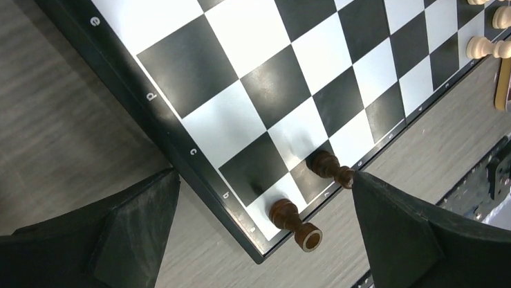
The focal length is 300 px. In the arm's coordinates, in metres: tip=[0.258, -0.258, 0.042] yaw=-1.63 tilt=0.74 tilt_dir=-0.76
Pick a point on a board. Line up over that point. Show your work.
Board: at (258, 77)
Spot straight below the gripper: (248, 163)
Offset right in the image ~ 0.005 m
Offset up in the image ~ 0.046 m
Image right, in the arm's axes = (cos(yaw), sin(yaw)) = (cos(-1.63), sin(-1.63)) = (-0.059, -0.998)
Image up, in the arm's axes = (-sin(yaw), cos(yaw)) = (0.998, -0.059)
Move = offset right * image right + offset up * image up = 0.005 * (-0.059, -0.998) + 0.046 * (0.998, -0.059) = (0.046, -0.008) m
Goal = tip + move = (0.258, -0.258) + (0.046, -0.008) = (0.304, -0.266) m
Length of the move = sqrt(0.046**2 + (-0.008)**2) = 0.047 m
Lined up to begin with (within 0.02 m)? 0.047 >= 0.02, so no
